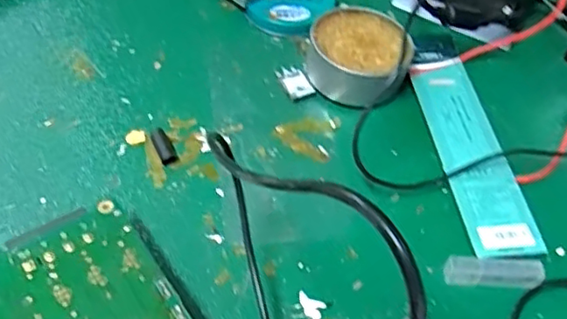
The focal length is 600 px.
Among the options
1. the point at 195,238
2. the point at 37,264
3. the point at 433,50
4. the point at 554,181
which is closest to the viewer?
the point at 37,264

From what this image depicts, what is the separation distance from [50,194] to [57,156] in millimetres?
24

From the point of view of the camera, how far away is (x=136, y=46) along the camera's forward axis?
407 millimetres

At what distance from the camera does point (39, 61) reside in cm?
39.0

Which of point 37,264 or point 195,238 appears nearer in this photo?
point 37,264

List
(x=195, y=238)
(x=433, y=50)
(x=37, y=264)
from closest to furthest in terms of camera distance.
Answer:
(x=37, y=264), (x=195, y=238), (x=433, y=50)

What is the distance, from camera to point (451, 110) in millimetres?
371

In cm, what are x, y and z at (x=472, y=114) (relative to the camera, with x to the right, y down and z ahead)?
(11.7, -2.8, 37.4)

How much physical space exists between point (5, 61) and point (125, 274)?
0.196m

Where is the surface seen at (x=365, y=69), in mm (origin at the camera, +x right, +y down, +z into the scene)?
(49, -54, 362)

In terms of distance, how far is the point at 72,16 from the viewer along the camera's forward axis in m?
0.416

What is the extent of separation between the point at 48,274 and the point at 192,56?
0.605 ft

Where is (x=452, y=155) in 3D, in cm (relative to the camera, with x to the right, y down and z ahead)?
(9.8, -0.3, 34.8)

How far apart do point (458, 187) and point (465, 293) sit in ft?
0.195

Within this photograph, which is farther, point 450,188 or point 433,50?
point 433,50

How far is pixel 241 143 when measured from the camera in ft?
1.170

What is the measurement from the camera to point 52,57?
39.0 cm

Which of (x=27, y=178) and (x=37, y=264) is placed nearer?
(x=37, y=264)

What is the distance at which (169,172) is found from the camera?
0.342m

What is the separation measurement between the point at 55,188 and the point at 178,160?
0.069 meters

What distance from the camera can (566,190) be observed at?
0.348 meters

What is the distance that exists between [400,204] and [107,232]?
0.522ft

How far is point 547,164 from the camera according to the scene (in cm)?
35.3
